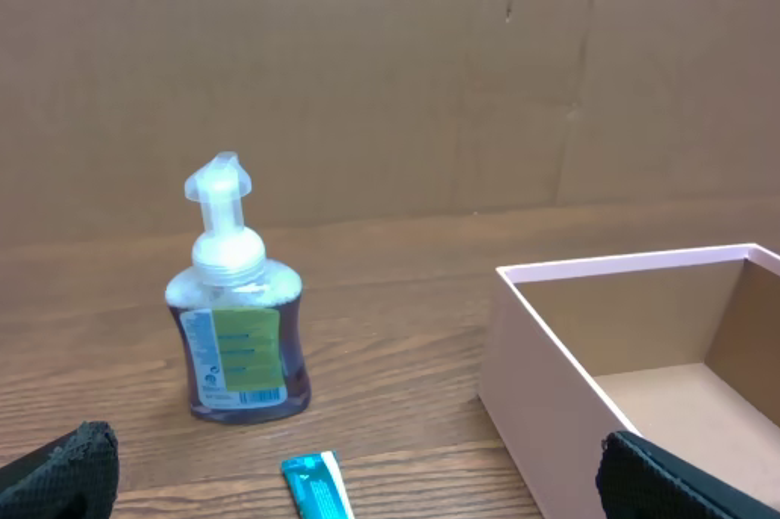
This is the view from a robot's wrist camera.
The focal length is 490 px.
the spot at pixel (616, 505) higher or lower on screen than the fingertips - lower
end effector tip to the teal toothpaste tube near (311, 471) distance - 0.21 metres
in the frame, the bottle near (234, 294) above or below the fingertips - above
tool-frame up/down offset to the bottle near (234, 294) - 0.06 metres down
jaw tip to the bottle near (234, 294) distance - 0.20 metres
